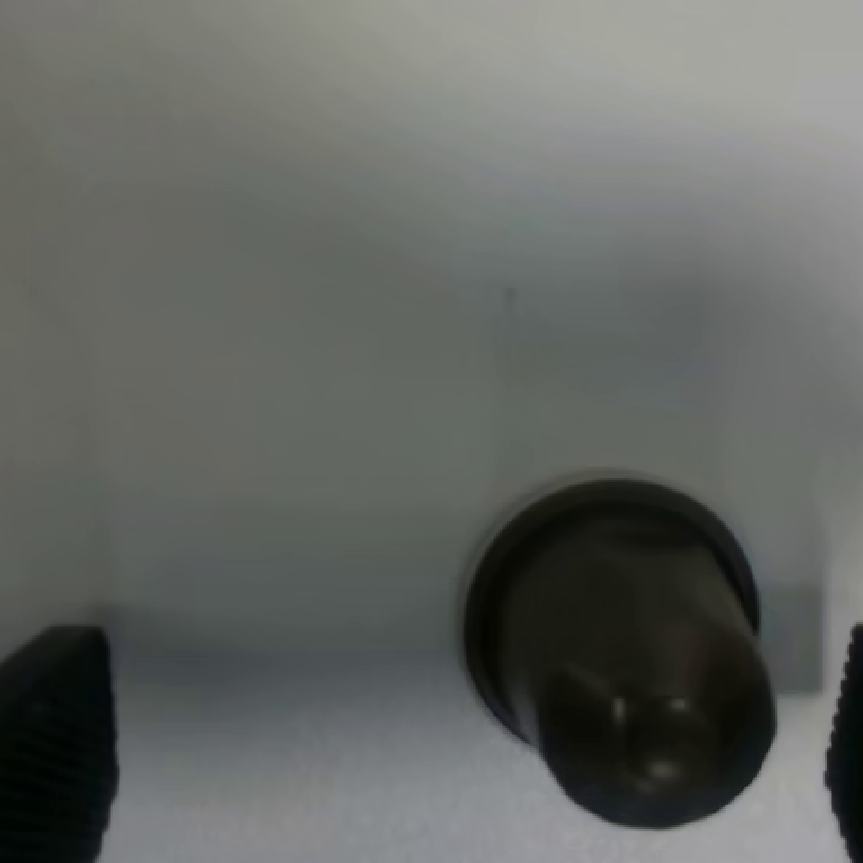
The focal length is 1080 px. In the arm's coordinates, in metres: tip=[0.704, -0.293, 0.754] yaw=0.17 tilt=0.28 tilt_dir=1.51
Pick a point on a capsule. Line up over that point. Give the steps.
Capsule: at (622, 655)
Where the gripper would land: (485, 695)
Error right in the image ~ 0.010 m
Error up in the image ~ 0.012 m
Image right, in the arm's axes = (cos(yaw), sin(yaw)) = (cos(0.17), sin(0.17)) = (0.986, 0.169)
Image up, in the arm's axes = (-sin(yaw), cos(yaw)) = (-0.169, 0.986)
Move = error right * image right + error up * image up = 0.010 * (0.986, 0.169) + 0.012 * (-0.169, 0.986) = (0.008, 0.014) m
Target = tip + move = (0.704, -0.293) + (0.008, 0.014) = (0.712, -0.279) m
Distance to move = sqrt(0.008**2 + 0.014**2) = 0.016 m
Already lined up (within 0.02 m)? 0.016 < 0.02, so yes
